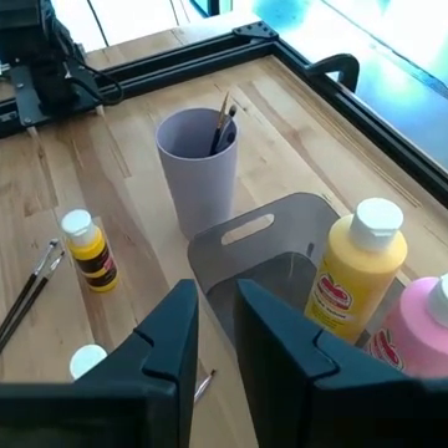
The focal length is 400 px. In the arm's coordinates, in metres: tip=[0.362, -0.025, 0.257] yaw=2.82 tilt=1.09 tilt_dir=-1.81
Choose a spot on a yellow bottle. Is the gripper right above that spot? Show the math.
Yellow bottle: pixel (359, 280)
Where the gripper would land: below the image
Error right in the image ≈ 0.083 m
Error up in the image ≈ 0.086 m
Image right, in the arm's axes = (cos(yaw), sin(yaw)) = (cos(2.82), sin(2.82)) = (-0.949, 0.316)
Image up, in the arm's axes = (-sin(yaw), cos(yaw)) = (-0.316, -0.949)
Move = error right * image right + error up * image up = 0.083 * (-0.949, 0.316) + 0.086 * (-0.316, -0.949) = (-0.106, -0.055) m
Target = tip + move = (0.362, -0.025) + (-0.106, -0.055) = (0.256, -0.080) m
Distance to move = sqrt((-0.106)^2 + (-0.055)^2) = 0.119 m
Lined up (within 0.02 m)? 0.119 >= 0.02, so no
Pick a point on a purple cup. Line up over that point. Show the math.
Purple cup: pixel (197, 168)
Where the gripper would land: below the image
Error right in the image ≈ -0.019 m
Error up in the image ≈ 0.208 m
Image right, in the arm's axes = (cos(yaw), sin(yaw)) = (cos(2.82), sin(2.82)) = (-0.949, 0.316)
Image up, in the arm's axes = (-sin(yaw), cos(yaw)) = (-0.316, -0.949)
Move = error right * image right + error up * image up = -0.019 * (-0.949, 0.316) + 0.208 * (-0.316, -0.949) = (-0.048, -0.203) m
Target = tip + move = (0.362, -0.025) + (-0.048, -0.203) = (0.314, -0.228) m
Distance to move = sqrt((-0.048)^2 + (-0.203)^2) = 0.209 m
Lined up before the move (within 0.02 m)? 0.209 >= 0.02, so no
